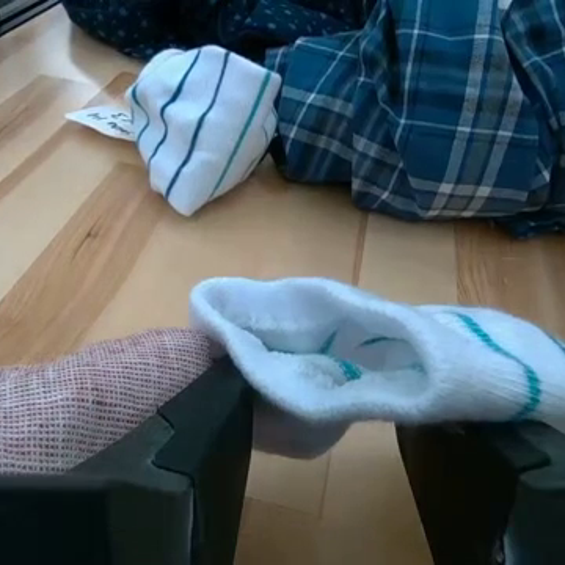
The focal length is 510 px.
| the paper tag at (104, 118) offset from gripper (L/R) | 11 cm left |
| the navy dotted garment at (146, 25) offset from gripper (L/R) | 10 cm left |
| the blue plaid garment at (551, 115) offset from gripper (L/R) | 11 cm right |
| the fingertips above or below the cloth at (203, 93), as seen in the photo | below |
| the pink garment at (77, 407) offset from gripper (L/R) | 5 cm left |
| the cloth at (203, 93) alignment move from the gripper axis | 4 cm left, 6 cm up |
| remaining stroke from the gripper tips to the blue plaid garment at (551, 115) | 13 cm |
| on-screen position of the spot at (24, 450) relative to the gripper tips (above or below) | below |
